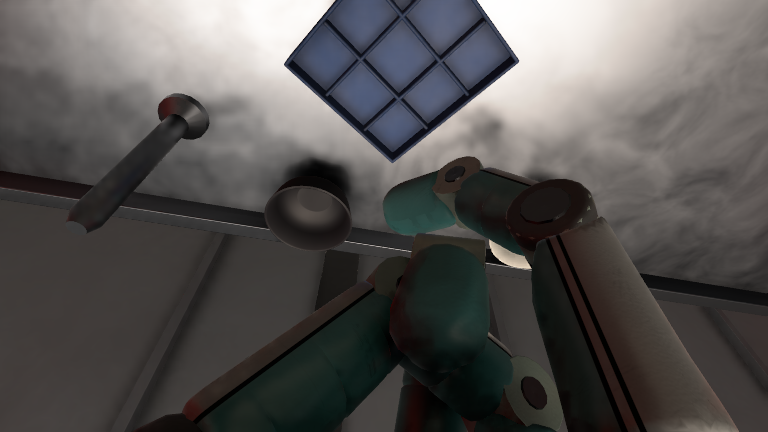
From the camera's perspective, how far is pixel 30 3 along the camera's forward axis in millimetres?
293

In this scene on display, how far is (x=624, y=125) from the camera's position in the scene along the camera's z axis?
34.9 centimetres

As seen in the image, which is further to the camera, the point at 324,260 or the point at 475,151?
the point at 324,260

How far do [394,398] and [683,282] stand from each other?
1.967ft

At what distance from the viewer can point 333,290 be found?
98.9 centimetres

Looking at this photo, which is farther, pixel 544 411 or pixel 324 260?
pixel 324 260

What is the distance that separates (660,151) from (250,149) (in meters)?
0.41

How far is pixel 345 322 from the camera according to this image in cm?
6.8

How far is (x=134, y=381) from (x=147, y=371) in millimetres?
46

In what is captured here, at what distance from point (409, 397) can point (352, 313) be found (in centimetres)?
4.2

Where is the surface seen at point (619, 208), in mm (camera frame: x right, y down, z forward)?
(266, -8, 414)

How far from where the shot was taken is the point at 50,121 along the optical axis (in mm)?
361

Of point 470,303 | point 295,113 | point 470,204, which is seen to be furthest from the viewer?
point 295,113

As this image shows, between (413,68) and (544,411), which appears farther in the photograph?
(413,68)

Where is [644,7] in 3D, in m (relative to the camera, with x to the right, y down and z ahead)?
(0.202, -0.161, 0.284)

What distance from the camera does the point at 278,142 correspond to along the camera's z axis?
370 millimetres

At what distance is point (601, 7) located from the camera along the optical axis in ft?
0.94

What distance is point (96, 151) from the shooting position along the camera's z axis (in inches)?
15.04

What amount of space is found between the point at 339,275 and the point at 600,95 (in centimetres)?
81.8

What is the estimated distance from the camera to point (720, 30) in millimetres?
293

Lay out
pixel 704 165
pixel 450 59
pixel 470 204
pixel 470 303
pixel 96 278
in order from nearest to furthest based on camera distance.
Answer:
pixel 470 303 < pixel 470 204 < pixel 450 59 < pixel 704 165 < pixel 96 278

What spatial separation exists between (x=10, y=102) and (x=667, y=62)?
596 millimetres

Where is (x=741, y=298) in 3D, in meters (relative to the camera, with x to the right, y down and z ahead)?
(0.473, 0.109, 0.486)
